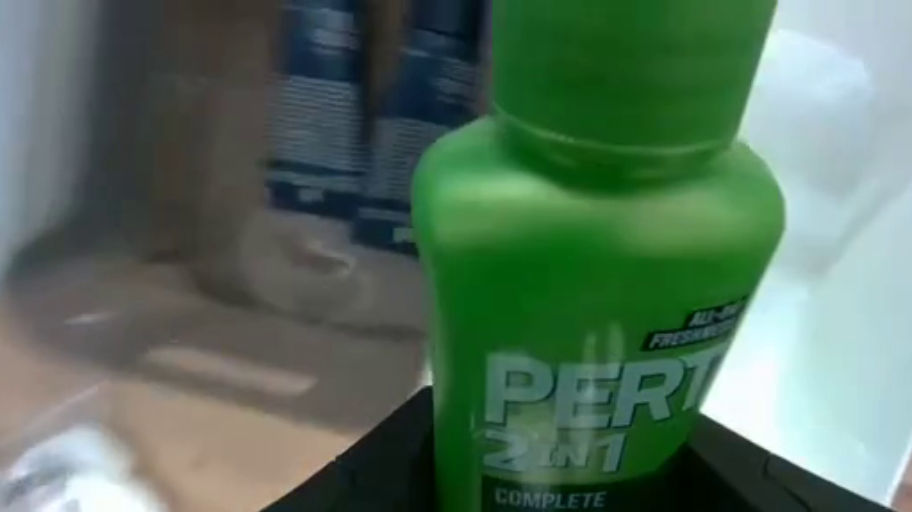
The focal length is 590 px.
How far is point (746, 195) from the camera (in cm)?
5.8
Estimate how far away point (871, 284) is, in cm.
20.0
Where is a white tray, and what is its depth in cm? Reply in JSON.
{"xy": [850, 268], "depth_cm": 21.4}
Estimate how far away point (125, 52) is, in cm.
20.6
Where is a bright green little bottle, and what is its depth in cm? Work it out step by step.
Location: (591, 359)
Edges: (434, 308), (746, 308)
Size in the image = 746 − 434 = 312 px
True size ≈ 3.5 cm
Distance = focal length × true size / size in the image = 590 × 3.5 / 312 = 6.6 cm
